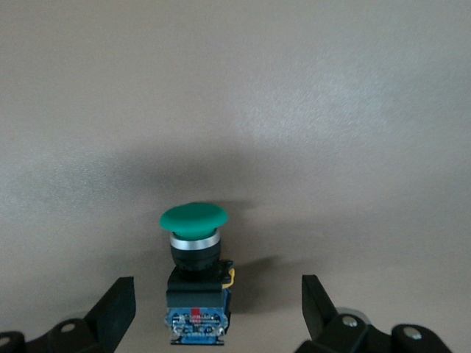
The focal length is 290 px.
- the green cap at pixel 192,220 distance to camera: 16 cm.
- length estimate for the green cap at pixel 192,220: 4 cm.
